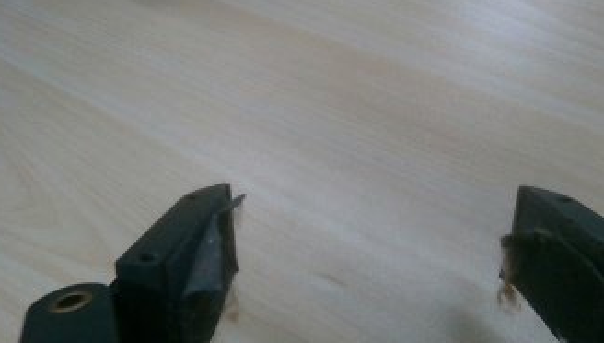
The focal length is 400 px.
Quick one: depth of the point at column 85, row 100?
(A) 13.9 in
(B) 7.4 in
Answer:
(B)
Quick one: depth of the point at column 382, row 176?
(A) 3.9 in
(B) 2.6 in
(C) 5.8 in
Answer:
(C)
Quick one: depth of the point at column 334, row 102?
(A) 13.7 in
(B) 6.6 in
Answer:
(B)
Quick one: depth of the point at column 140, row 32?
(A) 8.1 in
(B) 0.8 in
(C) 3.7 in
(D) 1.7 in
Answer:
(A)
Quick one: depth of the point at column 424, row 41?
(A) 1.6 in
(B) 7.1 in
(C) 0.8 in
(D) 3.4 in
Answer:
(B)
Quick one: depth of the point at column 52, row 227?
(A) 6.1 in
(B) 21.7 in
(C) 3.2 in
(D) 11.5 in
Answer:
(A)
